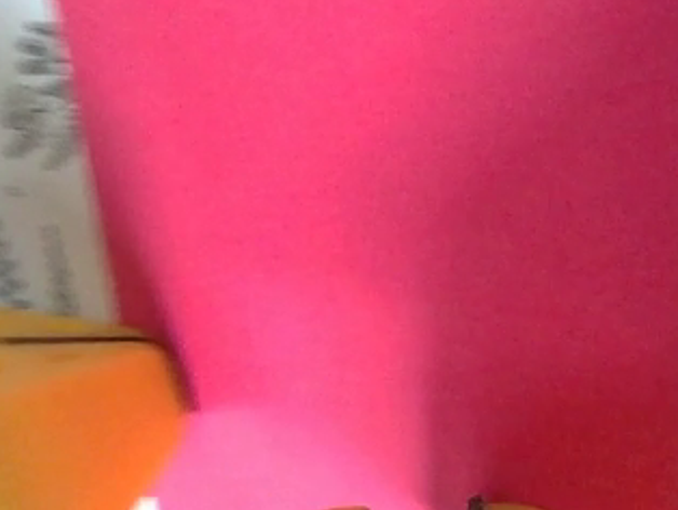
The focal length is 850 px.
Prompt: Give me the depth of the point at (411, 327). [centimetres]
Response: approximately 9.3cm

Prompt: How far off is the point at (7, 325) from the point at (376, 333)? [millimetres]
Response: approximately 62mm

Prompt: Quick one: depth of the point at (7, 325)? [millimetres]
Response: approximately 129mm

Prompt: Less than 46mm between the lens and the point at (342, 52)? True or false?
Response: false

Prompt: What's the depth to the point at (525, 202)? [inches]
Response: approximately 3.1in

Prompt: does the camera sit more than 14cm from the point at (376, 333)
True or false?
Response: false

